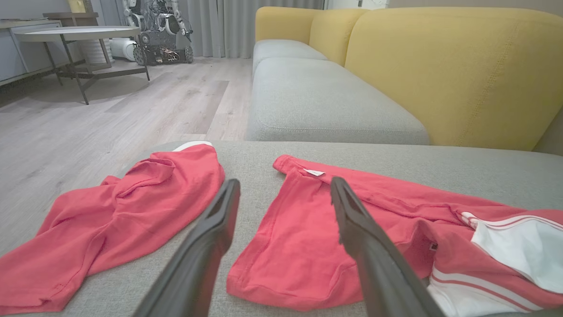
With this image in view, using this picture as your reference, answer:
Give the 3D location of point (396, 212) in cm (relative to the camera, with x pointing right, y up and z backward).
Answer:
(15.6, -7.2, -30.7)

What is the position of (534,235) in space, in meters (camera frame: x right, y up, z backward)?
(0.286, -0.088, -0.242)

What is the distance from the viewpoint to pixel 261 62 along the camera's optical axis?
4.878ft

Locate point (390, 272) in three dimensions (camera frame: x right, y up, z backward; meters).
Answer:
(0.030, -0.031, -0.062)

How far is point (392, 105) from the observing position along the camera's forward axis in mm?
820

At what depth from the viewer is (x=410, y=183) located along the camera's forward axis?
350mm

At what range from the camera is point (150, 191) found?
27.3 cm

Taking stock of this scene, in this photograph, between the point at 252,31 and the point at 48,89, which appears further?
the point at 252,31

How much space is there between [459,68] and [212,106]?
58.48 inches

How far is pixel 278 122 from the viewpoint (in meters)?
0.681

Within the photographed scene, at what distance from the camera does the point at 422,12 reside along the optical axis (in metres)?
0.903

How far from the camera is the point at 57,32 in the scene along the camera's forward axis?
1432 mm

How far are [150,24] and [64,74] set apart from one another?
4.406 feet

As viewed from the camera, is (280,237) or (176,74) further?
(176,74)

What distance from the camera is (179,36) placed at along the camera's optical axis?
3.023 meters

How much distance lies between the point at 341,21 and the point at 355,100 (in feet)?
3.829

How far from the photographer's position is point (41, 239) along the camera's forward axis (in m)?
0.253

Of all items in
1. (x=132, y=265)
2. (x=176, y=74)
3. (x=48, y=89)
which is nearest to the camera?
(x=132, y=265)

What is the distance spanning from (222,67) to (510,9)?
2808mm

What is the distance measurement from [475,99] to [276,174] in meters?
0.624

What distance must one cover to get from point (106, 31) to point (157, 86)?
579 mm

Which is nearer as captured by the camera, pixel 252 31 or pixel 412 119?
pixel 412 119

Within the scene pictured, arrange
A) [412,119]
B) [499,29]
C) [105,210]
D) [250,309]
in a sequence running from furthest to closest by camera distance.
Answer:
[412,119] > [499,29] > [105,210] > [250,309]
